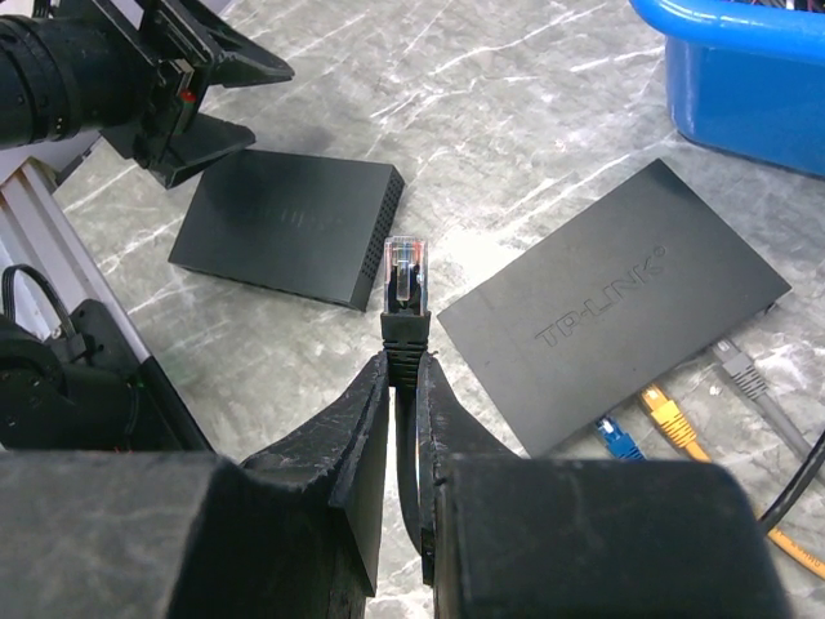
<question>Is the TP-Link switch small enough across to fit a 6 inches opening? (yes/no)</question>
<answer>Yes</answer>
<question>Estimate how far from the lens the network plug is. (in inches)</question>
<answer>5.5</answer>
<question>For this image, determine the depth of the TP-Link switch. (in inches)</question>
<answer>10.7</answer>
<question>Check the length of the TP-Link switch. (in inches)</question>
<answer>6.2</answer>
